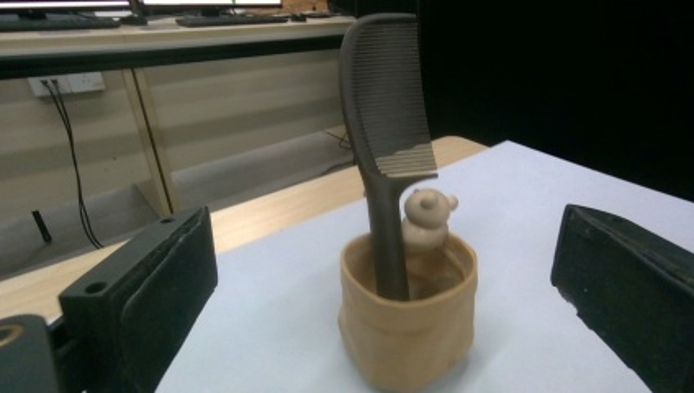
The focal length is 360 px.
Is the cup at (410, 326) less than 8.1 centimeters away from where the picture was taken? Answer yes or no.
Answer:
no
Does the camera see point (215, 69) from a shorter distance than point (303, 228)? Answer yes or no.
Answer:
no
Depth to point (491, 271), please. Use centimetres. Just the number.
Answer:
30.2
